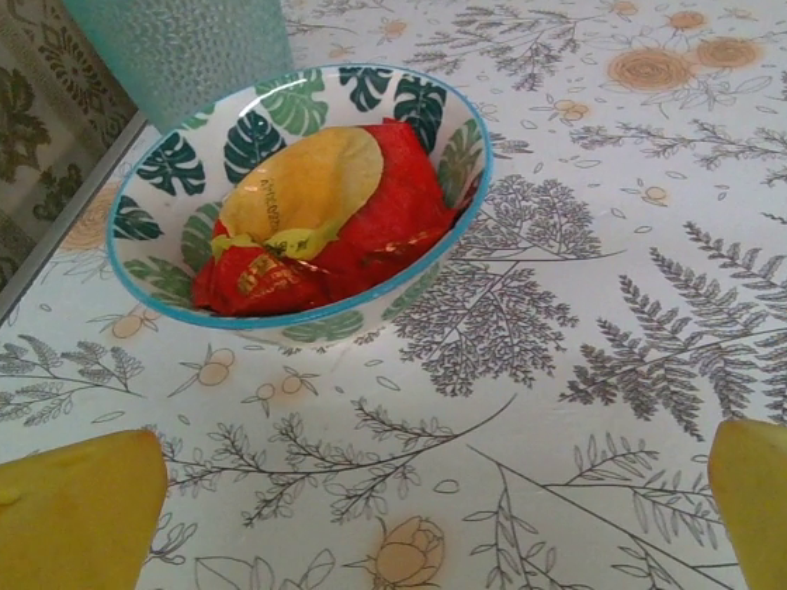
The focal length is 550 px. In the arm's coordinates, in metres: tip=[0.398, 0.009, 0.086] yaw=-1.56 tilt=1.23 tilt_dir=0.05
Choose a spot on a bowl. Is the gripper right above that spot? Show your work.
Bowl: pixel (170, 166)
Spot straight below the gripper: (468, 567)
Error right in the picture ≈ -0.096 m
Error up in the picture ≈ 0.119 m
Picture right, in the arm's axes = (cos(yaw), sin(yaw)) = (cos(-1.56), sin(-1.56)) = (0.011, -1.000)
Picture up, in the arm's axes = (-sin(yaw), cos(yaw)) = (1.000, 0.011)
Move = error right * picture right + error up * picture up = -0.096 * (0.011, -1.000) + 0.119 * (1.000, 0.011) = (0.118, 0.097) m
Target = tip + move = (0.398, 0.009) + (0.118, 0.097) = (0.516, 0.106) m
Length of the move = sqrt(0.118^2 + 0.097^2) = 0.153 m
Lined up (within 0.02 m)? 0.153 >= 0.02, so no
